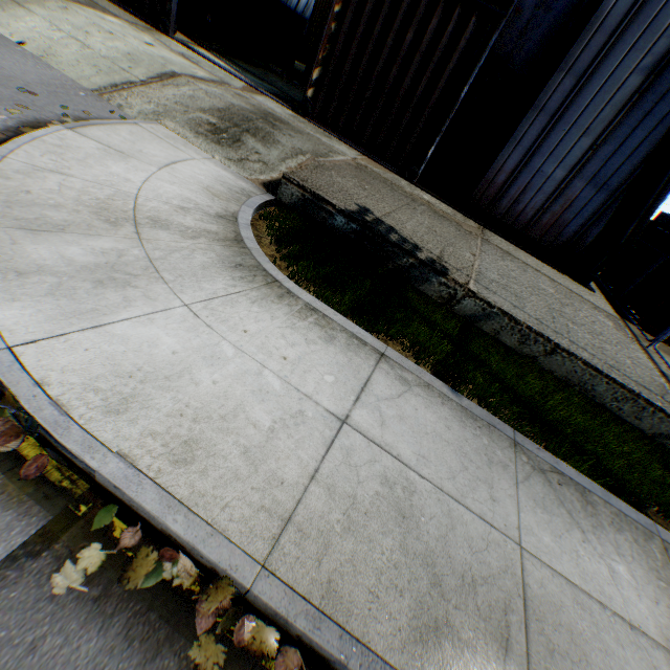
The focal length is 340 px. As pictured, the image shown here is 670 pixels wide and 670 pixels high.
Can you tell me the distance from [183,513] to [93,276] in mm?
2376

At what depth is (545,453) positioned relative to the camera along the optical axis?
13.4 ft

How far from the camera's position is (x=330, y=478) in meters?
2.65

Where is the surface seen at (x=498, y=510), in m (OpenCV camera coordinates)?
(1.53, 1.64, 3.13)

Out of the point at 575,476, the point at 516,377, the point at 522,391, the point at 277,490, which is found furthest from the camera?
the point at 516,377

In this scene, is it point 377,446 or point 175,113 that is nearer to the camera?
point 377,446

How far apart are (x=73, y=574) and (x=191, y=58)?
46.0ft

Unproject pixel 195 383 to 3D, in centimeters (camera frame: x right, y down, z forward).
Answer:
(-115, 40, 277)

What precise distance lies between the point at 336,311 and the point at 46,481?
3.43 m

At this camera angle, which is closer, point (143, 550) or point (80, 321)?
point (143, 550)

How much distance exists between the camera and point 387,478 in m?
2.87

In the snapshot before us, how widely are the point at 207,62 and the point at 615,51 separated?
1199 cm

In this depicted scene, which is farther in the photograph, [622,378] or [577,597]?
[622,378]

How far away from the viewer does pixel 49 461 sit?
2109 millimetres

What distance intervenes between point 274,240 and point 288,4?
120 feet

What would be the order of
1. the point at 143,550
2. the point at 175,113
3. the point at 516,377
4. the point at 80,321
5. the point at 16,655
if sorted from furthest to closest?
the point at 175,113 → the point at 516,377 → the point at 80,321 → the point at 143,550 → the point at 16,655

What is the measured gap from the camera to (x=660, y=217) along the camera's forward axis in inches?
1943

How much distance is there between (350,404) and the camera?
332 cm

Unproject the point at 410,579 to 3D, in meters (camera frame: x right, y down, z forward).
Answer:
(0.53, 1.71, 2.35)

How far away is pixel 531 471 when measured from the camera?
3.73m

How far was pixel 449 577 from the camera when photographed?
2.47 meters

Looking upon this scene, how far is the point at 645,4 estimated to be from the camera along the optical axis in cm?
762

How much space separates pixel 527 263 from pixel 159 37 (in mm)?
13906
